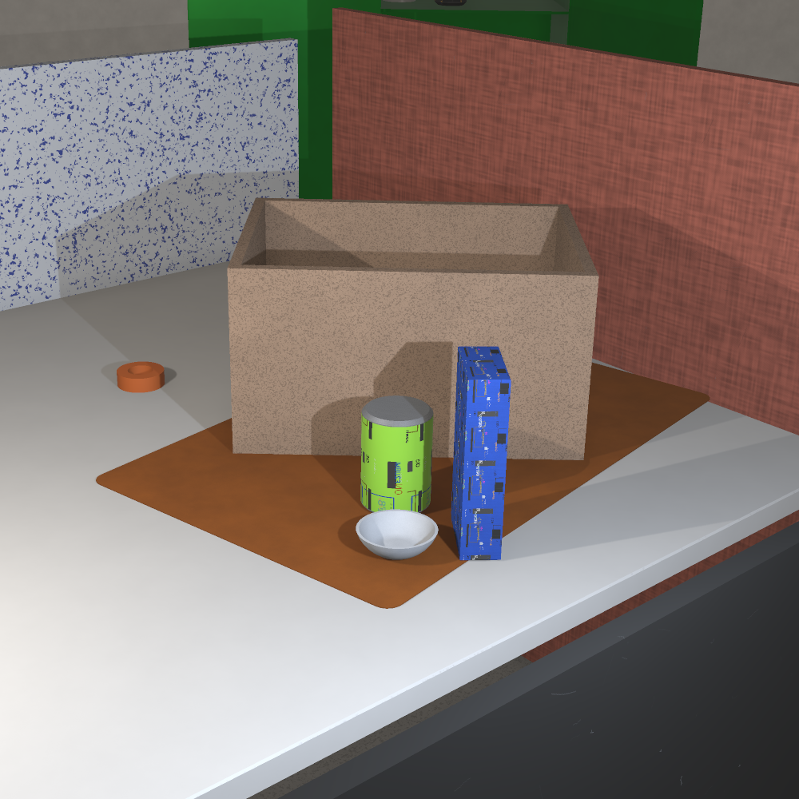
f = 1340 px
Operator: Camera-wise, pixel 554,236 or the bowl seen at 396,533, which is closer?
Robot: bowl seen at 396,533
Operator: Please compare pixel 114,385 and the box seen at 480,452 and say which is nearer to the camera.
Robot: box seen at 480,452
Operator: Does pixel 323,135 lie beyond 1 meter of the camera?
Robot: yep
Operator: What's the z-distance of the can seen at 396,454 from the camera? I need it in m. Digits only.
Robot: 1.36
